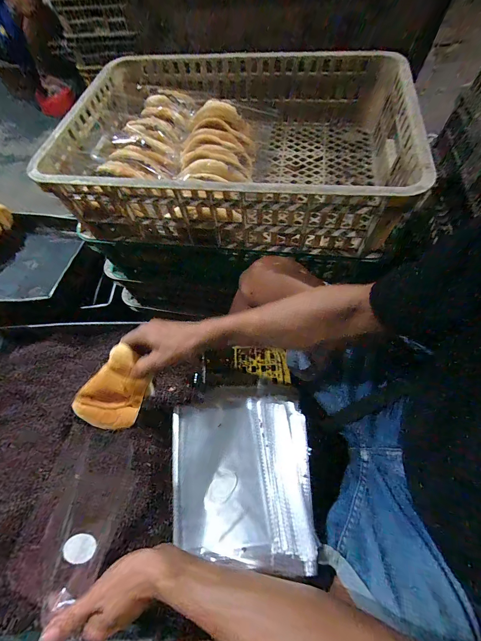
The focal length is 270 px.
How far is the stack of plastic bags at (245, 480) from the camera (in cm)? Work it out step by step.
Edge pixels: (260, 382), (260, 572)
Real span ≈ 29.1 cm
Span in the image = 572 − 382 = 190 px
Distance from the camera = focal length × real span ÷ span in the image = 270 × 29.1 ÷ 190 = 41.4 cm
